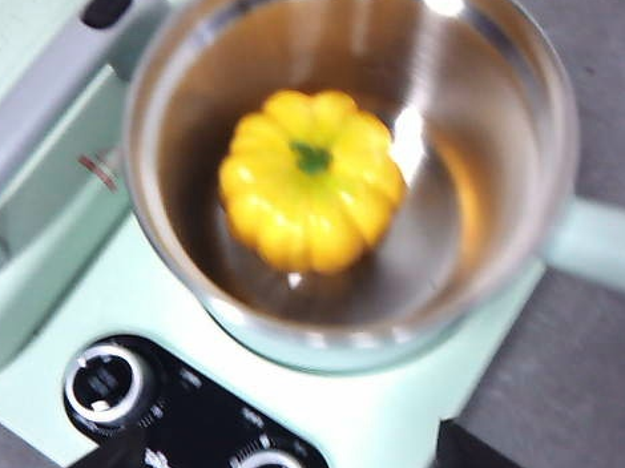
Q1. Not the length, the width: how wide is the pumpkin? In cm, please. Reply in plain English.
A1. It's about 7.7 cm across.

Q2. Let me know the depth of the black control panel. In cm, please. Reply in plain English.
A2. Somewhere near 26.5 cm.

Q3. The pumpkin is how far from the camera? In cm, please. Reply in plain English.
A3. Close to 24.1 cm.

